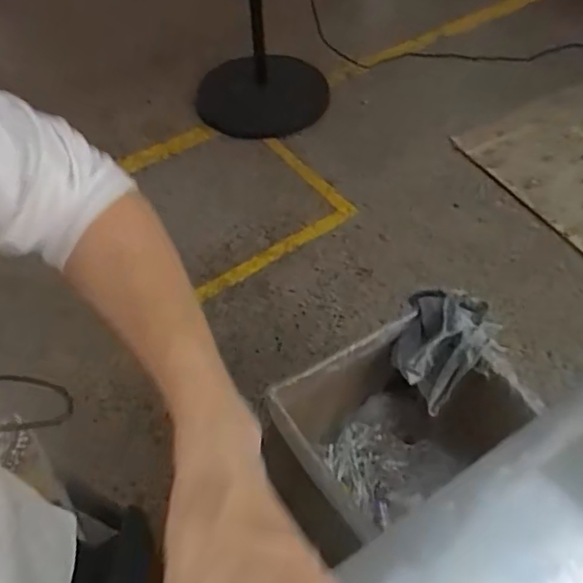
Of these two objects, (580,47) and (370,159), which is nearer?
(370,159)

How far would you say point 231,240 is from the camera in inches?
70.15

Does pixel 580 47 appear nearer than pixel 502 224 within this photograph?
No

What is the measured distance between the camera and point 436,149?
6.143 ft

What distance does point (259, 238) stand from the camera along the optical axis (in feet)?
5.80

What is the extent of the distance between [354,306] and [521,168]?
82.8cm

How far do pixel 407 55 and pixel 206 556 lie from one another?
2.21 metres

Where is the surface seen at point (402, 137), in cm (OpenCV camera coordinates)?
(38.0, -52.8, 191.8)

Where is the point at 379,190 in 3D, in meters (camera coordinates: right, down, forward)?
(0.280, -0.322, 1.769)

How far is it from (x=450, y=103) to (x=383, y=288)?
94.0cm

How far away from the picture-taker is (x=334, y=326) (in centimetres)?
143.2

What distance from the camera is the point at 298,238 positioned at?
155.6cm

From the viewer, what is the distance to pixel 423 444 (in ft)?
3.46

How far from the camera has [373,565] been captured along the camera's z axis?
1.38 meters

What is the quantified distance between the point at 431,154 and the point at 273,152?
0.53 m

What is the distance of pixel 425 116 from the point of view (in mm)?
1968

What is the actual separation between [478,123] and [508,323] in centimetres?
80.4

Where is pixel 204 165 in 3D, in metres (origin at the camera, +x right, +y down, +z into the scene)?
(-0.276, -0.403, 1.780)

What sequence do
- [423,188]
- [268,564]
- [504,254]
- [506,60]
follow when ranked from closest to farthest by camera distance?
[268,564] → [504,254] → [423,188] → [506,60]

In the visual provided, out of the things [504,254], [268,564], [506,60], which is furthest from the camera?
[506,60]

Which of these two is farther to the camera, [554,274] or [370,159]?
[370,159]

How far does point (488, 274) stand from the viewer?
5.017 feet

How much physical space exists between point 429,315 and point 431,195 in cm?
82.5
